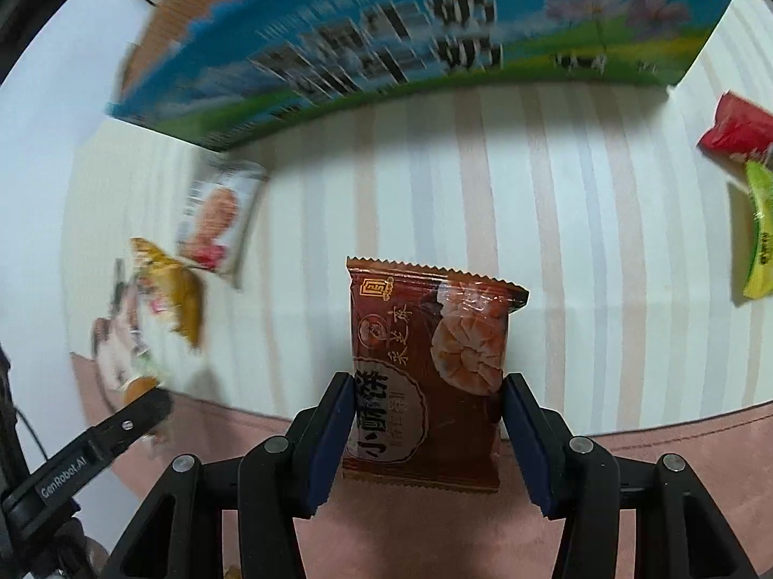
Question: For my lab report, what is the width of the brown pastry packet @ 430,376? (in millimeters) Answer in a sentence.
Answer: From the image, the width of the brown pastry packet @ 430,376 is estimated at 50mm.

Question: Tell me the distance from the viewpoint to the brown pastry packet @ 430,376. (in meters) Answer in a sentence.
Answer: Measured from the camera, the brown pastry packet @ 430,376 is 0.106m away.

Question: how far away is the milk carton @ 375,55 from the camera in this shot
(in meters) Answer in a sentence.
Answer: Looking through the camera, the milk carton @ 375,55 is about 0.124m away.

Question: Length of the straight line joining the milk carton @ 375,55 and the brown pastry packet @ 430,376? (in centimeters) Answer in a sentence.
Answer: The Euclidean distance from the milk carton @ 375,55 to the brown pastry packet @ 430,376 measures 14.3cm.

